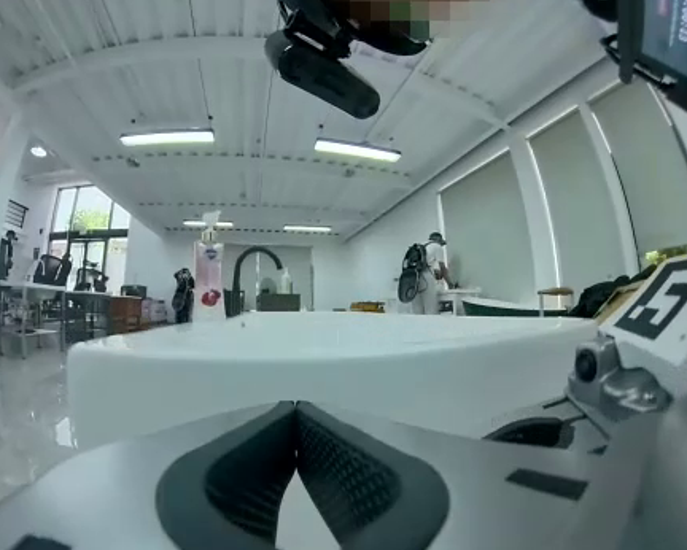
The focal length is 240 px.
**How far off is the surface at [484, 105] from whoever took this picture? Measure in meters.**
2.440 meters.

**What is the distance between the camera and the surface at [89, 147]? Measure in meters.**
2.021 meters.

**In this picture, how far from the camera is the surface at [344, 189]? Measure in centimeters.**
458.9 centimeters.

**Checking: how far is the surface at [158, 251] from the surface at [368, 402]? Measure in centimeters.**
646.9 centimeters.

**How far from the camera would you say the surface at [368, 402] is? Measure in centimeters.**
17.4 centimeters.

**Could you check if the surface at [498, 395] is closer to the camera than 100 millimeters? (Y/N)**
N.

